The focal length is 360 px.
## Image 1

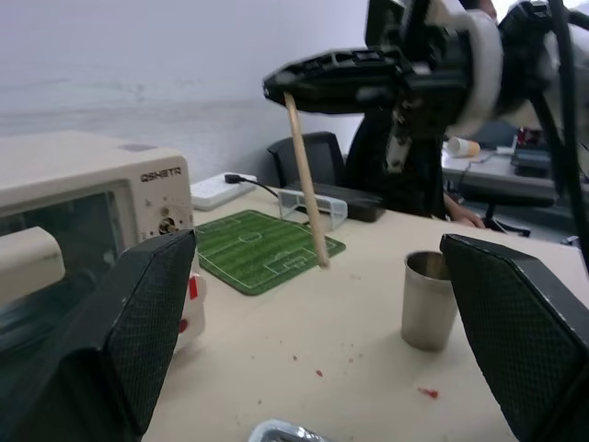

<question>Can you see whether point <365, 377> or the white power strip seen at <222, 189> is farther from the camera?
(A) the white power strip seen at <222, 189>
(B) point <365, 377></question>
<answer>A</answer>
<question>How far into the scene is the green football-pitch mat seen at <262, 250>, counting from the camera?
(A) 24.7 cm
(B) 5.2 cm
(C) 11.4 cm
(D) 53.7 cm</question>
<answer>D</answer>
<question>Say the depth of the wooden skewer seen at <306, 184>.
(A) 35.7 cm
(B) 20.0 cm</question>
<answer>B</answer>
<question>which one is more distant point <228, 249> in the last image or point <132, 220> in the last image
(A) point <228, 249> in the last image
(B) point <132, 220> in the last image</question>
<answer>A</answer>
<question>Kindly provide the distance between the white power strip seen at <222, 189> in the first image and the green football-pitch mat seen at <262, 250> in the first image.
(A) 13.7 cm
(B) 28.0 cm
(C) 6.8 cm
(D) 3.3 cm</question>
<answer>B</answer>
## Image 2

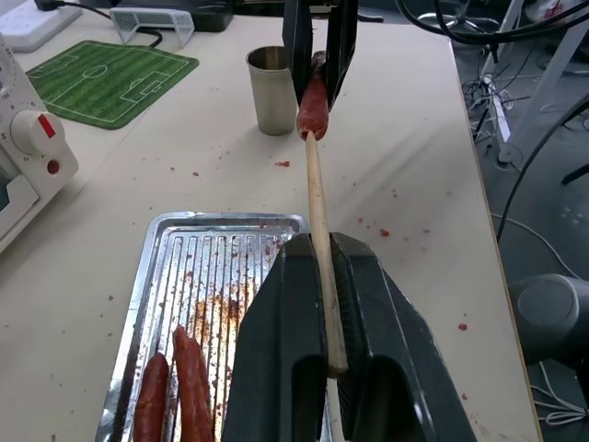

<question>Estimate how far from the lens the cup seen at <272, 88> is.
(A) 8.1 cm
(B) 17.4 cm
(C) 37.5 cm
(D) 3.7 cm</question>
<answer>C</answer>
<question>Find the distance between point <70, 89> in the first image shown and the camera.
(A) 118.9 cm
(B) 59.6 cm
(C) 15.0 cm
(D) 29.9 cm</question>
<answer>B</answer>
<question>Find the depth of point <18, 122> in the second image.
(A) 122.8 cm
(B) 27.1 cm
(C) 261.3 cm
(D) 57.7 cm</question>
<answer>B</answer>
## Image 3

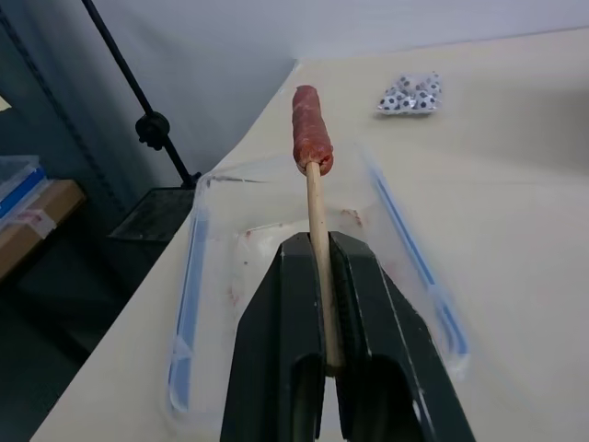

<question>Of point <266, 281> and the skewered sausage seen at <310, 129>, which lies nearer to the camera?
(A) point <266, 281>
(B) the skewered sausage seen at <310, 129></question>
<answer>A</answer>
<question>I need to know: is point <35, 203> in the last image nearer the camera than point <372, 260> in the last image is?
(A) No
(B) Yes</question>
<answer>A</answer>
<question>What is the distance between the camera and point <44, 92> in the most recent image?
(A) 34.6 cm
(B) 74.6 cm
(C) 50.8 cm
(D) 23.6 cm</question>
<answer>B</answer>
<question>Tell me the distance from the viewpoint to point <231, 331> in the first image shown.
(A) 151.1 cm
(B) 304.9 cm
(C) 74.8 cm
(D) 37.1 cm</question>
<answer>D</answer>
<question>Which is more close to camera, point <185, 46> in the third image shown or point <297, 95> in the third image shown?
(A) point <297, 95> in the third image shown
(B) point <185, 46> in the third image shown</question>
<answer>A</answer>
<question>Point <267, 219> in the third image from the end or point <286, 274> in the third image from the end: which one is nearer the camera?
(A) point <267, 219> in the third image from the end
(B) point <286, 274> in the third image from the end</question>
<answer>B</answer>
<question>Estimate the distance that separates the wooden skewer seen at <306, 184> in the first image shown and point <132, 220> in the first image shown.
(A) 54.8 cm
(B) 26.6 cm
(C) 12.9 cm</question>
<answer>C</answer>
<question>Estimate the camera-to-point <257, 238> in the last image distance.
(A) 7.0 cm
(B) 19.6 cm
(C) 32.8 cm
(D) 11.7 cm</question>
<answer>C</answer>
